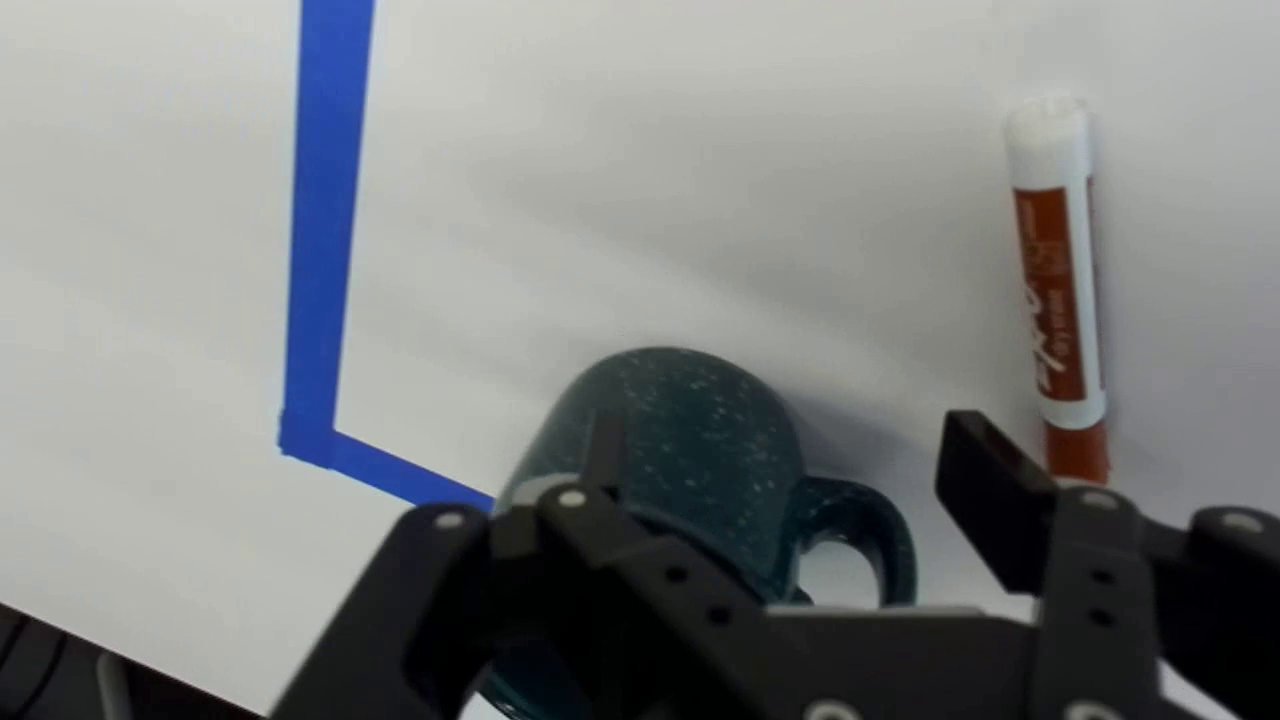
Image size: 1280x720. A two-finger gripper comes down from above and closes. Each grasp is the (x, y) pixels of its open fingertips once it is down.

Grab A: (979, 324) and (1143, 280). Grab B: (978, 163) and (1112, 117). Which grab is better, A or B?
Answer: A

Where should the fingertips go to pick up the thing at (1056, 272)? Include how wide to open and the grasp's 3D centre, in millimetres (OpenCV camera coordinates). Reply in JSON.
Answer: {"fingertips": [[983, 318], [1137, 292]], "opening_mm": 39, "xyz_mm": [119, -16, 211]}

